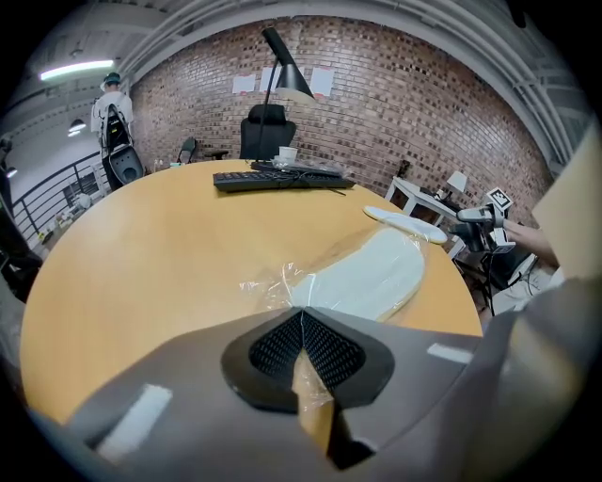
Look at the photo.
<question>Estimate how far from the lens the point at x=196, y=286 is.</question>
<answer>12.1 cm</answer>
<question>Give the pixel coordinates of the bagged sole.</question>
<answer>x=367, y=278</answer>
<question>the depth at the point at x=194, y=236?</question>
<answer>17.4 cm</answer>
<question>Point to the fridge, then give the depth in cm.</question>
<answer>no fridge in view</answer>
